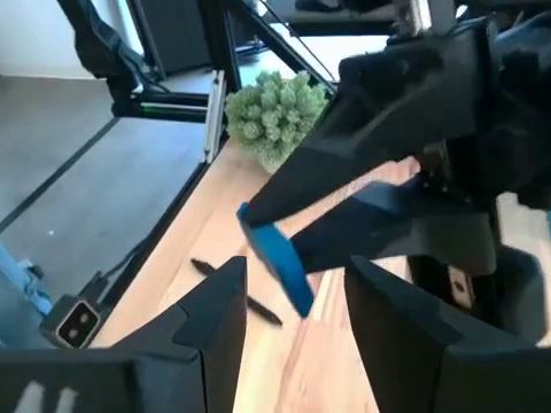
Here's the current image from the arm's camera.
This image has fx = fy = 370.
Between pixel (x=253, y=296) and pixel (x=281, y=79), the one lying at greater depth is pixel (x=281, y=79).
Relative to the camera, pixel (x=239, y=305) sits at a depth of 0.085 m.
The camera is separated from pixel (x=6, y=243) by 1.730 m.
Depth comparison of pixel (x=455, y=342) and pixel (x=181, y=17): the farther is pixel (x=181, y=17).
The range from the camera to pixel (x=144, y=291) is 0.449 m.
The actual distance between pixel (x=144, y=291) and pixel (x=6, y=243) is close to 1.707 m.
